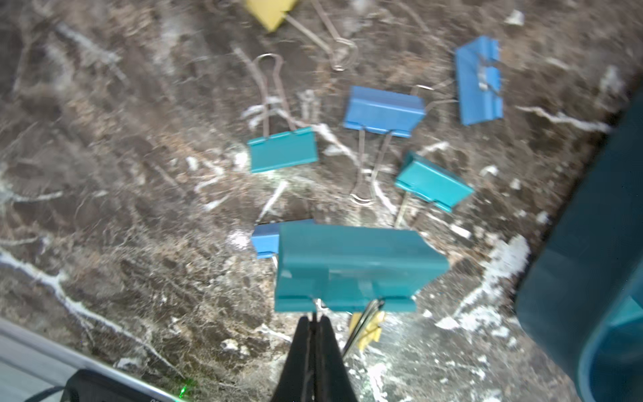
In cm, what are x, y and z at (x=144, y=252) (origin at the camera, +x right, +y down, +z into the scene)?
(-14.9, 4.2, 19.8)

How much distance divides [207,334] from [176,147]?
0.533 feet

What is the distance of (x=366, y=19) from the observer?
16.1cm

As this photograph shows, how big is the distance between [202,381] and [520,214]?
1.070 feet

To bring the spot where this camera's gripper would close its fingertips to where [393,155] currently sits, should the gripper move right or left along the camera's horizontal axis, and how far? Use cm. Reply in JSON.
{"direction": "right", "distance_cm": 6.3}

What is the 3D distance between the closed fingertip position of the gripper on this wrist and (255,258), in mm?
115

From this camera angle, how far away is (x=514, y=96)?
170mm

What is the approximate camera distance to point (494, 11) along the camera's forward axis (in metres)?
0.159

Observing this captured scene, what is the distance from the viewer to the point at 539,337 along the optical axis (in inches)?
6.85

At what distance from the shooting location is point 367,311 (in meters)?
0.090

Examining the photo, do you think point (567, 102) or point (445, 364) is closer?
point (567, 102)

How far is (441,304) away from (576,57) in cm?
20.4

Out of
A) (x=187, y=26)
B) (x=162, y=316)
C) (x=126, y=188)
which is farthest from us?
(x=162, y=316)

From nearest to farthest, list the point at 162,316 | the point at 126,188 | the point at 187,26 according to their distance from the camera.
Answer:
the point at 187,26 → the point at 126,188 → the point at 162,316

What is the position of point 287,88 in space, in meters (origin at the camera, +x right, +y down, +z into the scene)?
(-0.020, -0.080, 0.171)

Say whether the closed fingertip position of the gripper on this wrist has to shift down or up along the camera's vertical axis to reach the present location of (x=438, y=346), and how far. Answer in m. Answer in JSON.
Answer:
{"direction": "down", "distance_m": 0.078}

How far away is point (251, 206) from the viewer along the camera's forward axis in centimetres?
18.9

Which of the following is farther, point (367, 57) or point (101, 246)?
point (101, 246)

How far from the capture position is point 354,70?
0.551ft

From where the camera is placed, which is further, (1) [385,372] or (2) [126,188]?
(1) [385,372]

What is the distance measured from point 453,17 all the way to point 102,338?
39.4 centimetres

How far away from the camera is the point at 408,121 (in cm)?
15.8

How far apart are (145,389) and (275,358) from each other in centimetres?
13.8

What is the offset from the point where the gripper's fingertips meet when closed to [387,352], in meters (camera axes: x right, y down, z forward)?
(0.070, 0.085, 0.119)

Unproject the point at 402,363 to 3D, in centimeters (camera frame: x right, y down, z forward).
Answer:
(8.5, 14.7, 21.6)

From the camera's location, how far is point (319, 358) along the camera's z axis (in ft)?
0.218

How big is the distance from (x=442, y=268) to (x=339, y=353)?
0.044 m
